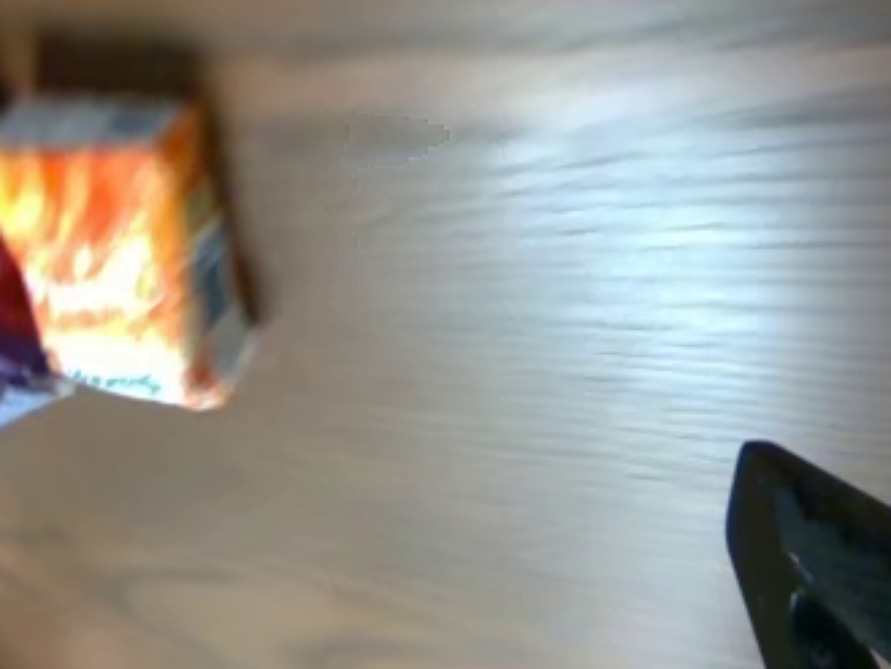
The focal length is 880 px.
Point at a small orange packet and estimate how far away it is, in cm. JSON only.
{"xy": [88, 163], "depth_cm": 18.7}
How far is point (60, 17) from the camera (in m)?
0.198
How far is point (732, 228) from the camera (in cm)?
15.4
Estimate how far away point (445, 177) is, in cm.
17.5
